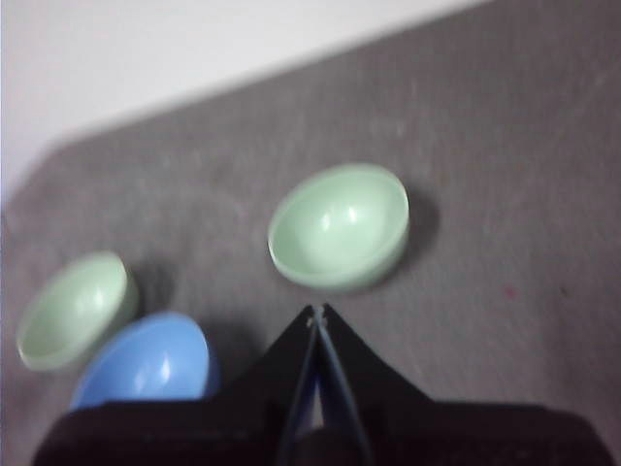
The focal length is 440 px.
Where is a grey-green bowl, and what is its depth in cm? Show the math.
Position in the image: (338, 226)
Edge pixels: (268, 238), (409, 218)
Size in the image = sqrt((409 - 268)**2 + (238 - 218)**2) = 142 px
Real size ~ 13.3 cm
Depth = focal length * real size / size in the image = 440 * 13.3 / 142 = 41.2 cm
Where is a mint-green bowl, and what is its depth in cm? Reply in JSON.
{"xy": [76, 308], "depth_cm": 52.8}
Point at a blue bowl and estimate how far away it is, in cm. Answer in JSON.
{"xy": [147, 363], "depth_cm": 42.4}
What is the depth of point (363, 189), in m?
0.42
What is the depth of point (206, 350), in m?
0.36
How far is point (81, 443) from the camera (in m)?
0.05
